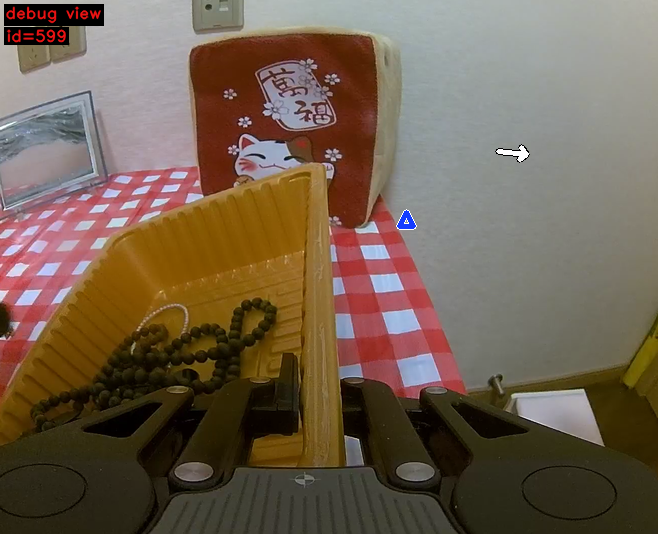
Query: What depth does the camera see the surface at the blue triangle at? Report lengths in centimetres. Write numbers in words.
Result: Seventy-two centimetres.
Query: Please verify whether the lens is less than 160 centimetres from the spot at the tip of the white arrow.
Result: Yes.
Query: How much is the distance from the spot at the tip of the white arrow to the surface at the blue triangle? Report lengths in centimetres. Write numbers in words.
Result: Twenty-eight centimetres.
